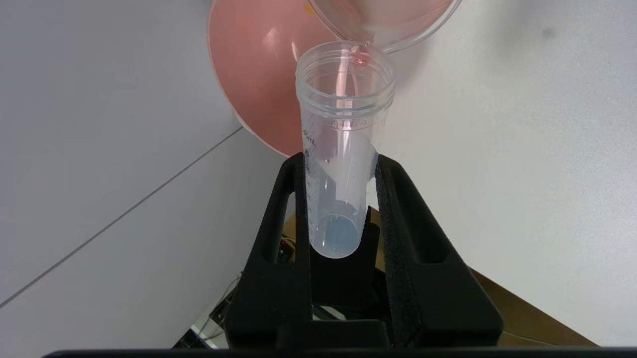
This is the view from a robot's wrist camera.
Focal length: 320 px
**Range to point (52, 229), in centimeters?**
30.5 cm from the camera.

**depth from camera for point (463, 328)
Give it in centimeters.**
That's 6.3 cm.

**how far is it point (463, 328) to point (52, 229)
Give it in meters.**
0.373 m

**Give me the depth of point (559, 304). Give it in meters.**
About 0.320 m.

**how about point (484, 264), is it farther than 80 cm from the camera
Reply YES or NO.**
NO

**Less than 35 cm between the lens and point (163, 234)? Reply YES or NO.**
NO

